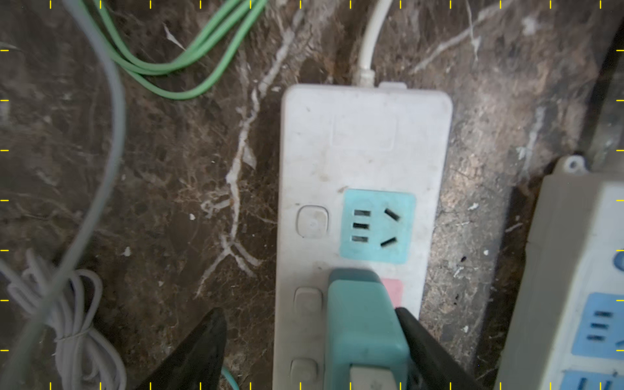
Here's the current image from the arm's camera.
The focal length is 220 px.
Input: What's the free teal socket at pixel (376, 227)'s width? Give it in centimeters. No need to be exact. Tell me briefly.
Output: Just about 3 centimetres.
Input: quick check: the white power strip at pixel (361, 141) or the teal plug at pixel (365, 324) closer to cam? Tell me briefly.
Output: Going with the teal plug.
